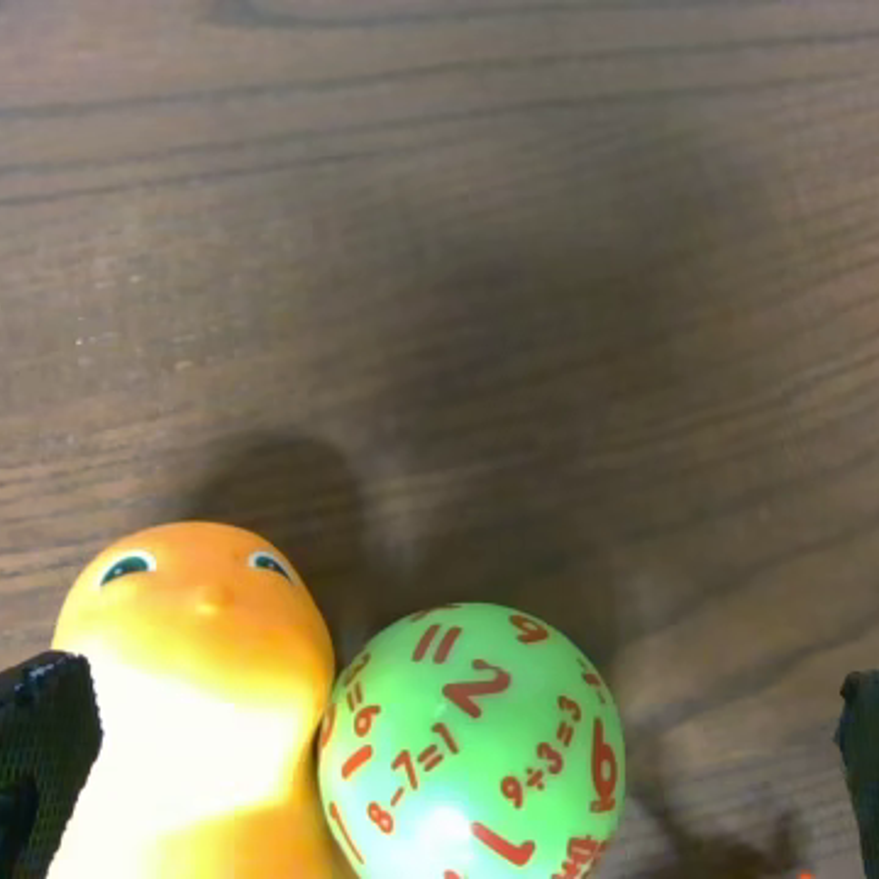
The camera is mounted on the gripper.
Given the fingertips' 0.2 m straight-line range, does the orange duck lie out of range?
Answer:
No.
To get the orange duck over to the green number ball, would it have to go right or left in the image?
Answer:
Right.
To narrow the gap to the green number ball, which vertical direction should the gripper move in the picture?
Answer:
Down.
Does a forward translation of 0.02 m leave the gripper's fingertips short of the point level with the green number ball?
Answer:
Yes.
